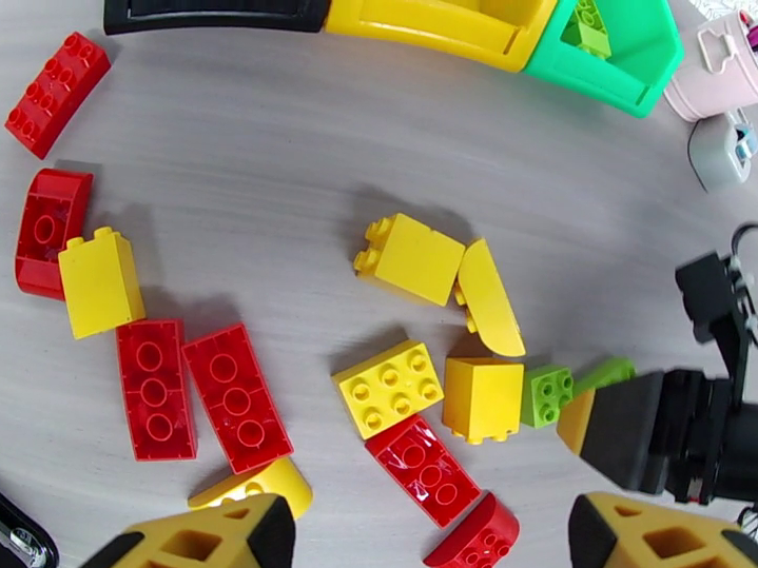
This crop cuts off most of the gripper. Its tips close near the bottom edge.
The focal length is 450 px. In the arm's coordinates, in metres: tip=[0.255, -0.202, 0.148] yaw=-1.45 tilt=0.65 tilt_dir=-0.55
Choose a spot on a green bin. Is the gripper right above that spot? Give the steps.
Green bin: pixel (630, 81)
Going straight down, the gripper lands at: (300, 411)
Error right in the image ≈ 0.206 m
Error up in the image ≈ 0.216 m
Image right, in the arm's axes = (cos(yaw), sin(yaw)) = (cos(-1.45), sin(-1.45)) = (0.121, -0.993)
Image up, in the arm's axes = (-sin(yaw), cos(yaw)) = (0.993, 0.121)
Move = error right × image right + error up × image up = 0.206 × (0.121, -0.993) + 0.216 × (0.993, 0.121) = (0.239, -0.178) m
Goal = tip + move = (0.255, -0.202) + (0.239, -0.178) = (0.494, -0.380) m
Length of the move = √(0.239² + (-0.178)²) = 0.298 m
Lined up (within 0.02 m)? 0.298 ≥ 0.02, so no
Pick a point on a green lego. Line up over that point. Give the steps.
Green lego: pixel (548, 386)
Going straight down, the gripper lands at: (300, 411)
Error right in the image ≈ 0.147 m
Error up in the image ≈ 0.005 m
Image right, in the arm's axes = (cos(yaw), sin(yaw)) = (cos(-1.45), sin(-1.45)) = (0.121, -0.993)
Image up, in the arm's axes = (-sin(yaw), cos(yaw)) = (0.993, 0.121)
Move = error right × image right + error up × image up = 0.147 × (0.121, -0.993) + 0.005 × (0.993, 0.121) = (0.023, -0.145) m
Goal = tip + move = (0.255, -0.202) + (0.023, -0.145) = (0.278, -0.347) m
Length of the move = √(0.023² + (-0.145)²) = 0.147 m
Lined up before the move (within 0.02 m)? 0.147 ≥ 0.02, so no
